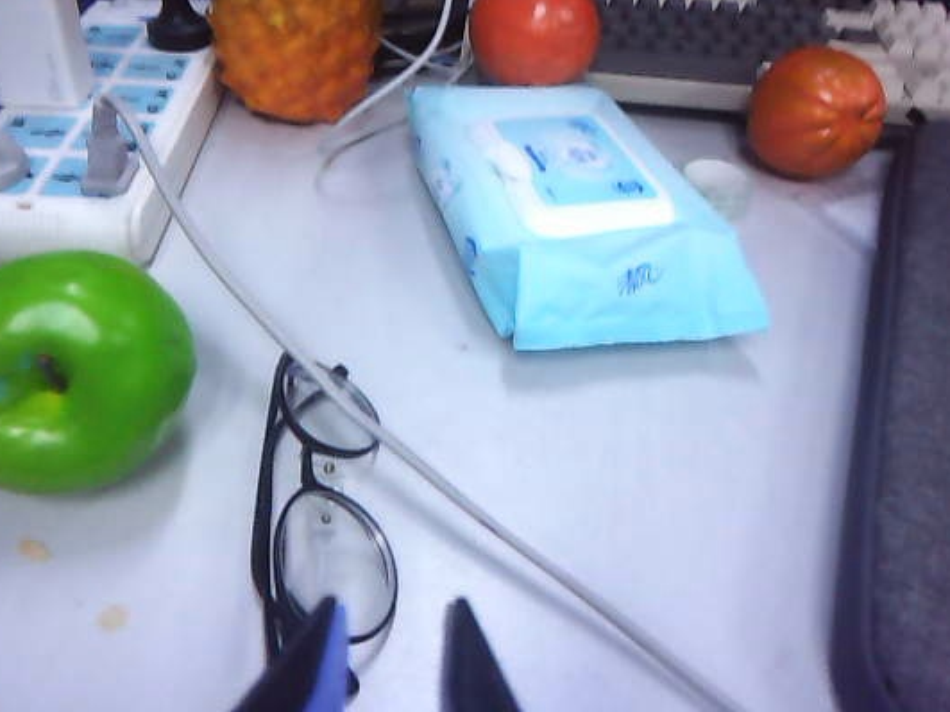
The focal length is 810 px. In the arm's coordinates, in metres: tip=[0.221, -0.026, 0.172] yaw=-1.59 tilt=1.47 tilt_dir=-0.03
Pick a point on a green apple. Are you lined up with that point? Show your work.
Green apple: at (54, 372)
Going straight down, the gripper lands: below the image
Offset right in the image ≈ -0.124 m
Offset up in the image ≈ 0.143 m
Image right, in the arm's axes = (cos(yaw), sin(yaw)) = (cos(-1.59), sin(-1.59)) = (-0.019, -1.000)
Image up, in the arm's axes = (-sin(yaw), cos(yaw)) = (1.000, -0.019)
Move = offset right × image right + offset up × image up = -0.124 × (-0.019, -1.000) + 0.143 × (1.000, -0.019) = (0.145, 0.121) m
Target = tip + move = (0.221, -0.026) + (0.145, 0.121) = (0.366, 0.095) m
Length of the move = √(0.145² + 0.121²) = 0.189 m
Lined up (within 0.02 m)? 0.189 ≥ 0.02, so no
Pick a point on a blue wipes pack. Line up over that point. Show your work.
Blue wipes pack: at (576, 220)
Going straight down, the gripper lands: below the image
Offset right in the image ≈ 0.058 m
Offset up in the image ≈ 0.264 m
Image right, in the arm's axes = (cos(yaw), sin(yaw)) = (cos(-1.59), sin(-1.59)) = (-0.019, -1.000)
Image up, in the arm's axes = (-sin(yaw), cos(yaw)) = (1.000, -0.019)
Move = offset right × image right + offset up × image up = 0.058 × (-0.019, -1.000) + 0.264 × (1.000, -0.019) = (0.263, -0.063) m
Target = tip + move = (0.221, -0.026) + (0.263, -0.063) = (0.484, -0.089) m
Length of the move = √(0.263² + (-0.063)²) = 0.270 m
Already lined up (within 0.02 m)? 0.270 ≥ 0.02, so no
